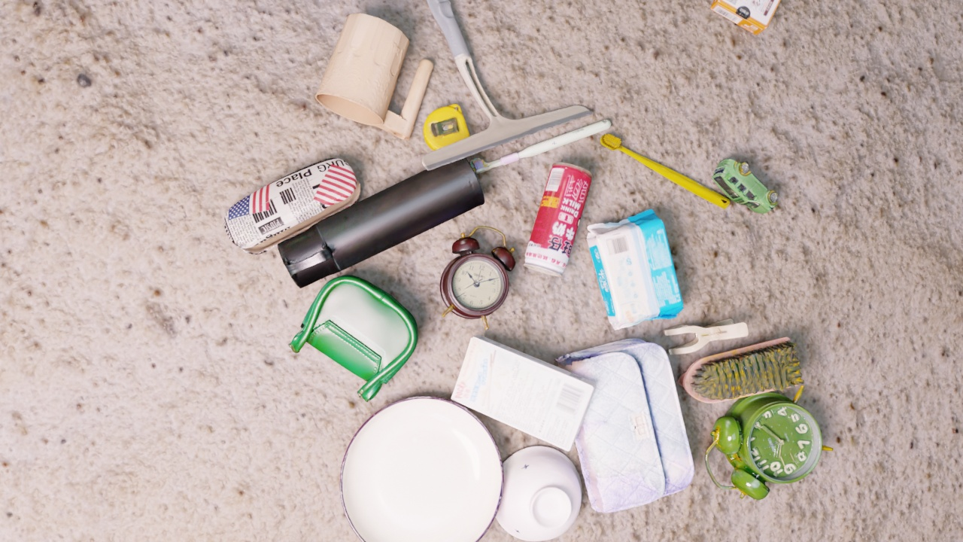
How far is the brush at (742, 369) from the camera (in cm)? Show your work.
Edge pixels: (682, 386), (799, 359)
True span across the line of sight ≈ 15.1 cm
Span in the image = √((799 - 682)² + (386 - 359)²) = 120 px
Focal length ≈ 690 px
Distance = focal length · true span / span in the image = 690 · 15.1 / 120 = 86.8 cm
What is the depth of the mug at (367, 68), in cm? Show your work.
Edge pixels: (394, 25), (356, 122)
True span across the line of sight ≈ 12.4 cm
Span in the image = √((394 - 356)² + (122 - 25)²) = 104 px
Distance = focal length · true span / span in the image = 690 · 12.4 / 104 = 82.3 cm
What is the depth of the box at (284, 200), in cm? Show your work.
Edge pixels: (230, 236), (354, 171)
True span across the line of sight ≈ 16.3 cm
Span in the image = √((354 - 230)² + (236 - 171)²) = 140 px
Distance = focal length · true span / span in the image = 690 · 16.3 / 140 = 80.3 cm
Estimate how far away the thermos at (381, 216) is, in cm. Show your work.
Edge pixels: (285, 267), (476, 176)
True span across the line of sight ≈ 24.7 cm
Span in the image = √((476 - 285)² + (267 - 176)²) = 212 px
Distance = focal length · true span / span in the image = 690 · 24.7 / 212 = 80.4 cm
